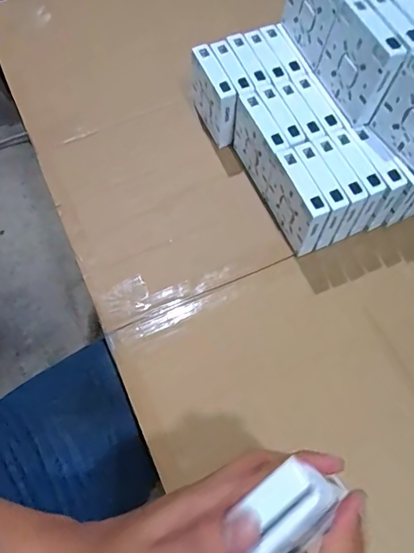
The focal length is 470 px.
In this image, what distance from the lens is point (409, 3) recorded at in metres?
0.453

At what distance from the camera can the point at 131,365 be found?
488 mm

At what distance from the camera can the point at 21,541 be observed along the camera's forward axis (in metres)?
0.277

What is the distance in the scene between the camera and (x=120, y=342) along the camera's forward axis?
1.635 ft

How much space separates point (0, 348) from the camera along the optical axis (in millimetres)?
1254

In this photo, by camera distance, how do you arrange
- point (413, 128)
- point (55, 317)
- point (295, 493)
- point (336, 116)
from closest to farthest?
point (295, 493)
point (413, 128)
point (336, 116)
point (55, 317)

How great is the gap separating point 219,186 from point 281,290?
6.20 inches

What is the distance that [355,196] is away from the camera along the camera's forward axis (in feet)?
1.542

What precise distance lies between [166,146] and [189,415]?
343mm

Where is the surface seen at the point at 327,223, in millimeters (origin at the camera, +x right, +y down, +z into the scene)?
(124, -55, 489)

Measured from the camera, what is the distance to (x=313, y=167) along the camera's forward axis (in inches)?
19.12

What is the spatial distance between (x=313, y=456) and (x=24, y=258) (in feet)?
4.077

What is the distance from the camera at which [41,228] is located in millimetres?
1408

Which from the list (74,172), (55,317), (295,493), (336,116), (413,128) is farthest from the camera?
(55,317)

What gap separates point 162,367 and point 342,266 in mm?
229

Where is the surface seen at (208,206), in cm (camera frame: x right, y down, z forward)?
(0.2, -8.6, 57.8)

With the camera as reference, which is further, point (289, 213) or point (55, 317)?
point (55, 317)

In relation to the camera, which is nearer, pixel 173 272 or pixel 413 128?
pixel 413 128

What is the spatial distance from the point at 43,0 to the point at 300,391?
663 mm

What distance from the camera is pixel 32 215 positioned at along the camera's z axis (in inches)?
56.05

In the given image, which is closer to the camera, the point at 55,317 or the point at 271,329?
the point at 271,329

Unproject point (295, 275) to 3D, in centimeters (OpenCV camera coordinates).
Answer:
(10.0, -0.1, 52.9)

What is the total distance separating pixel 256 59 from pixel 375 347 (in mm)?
345
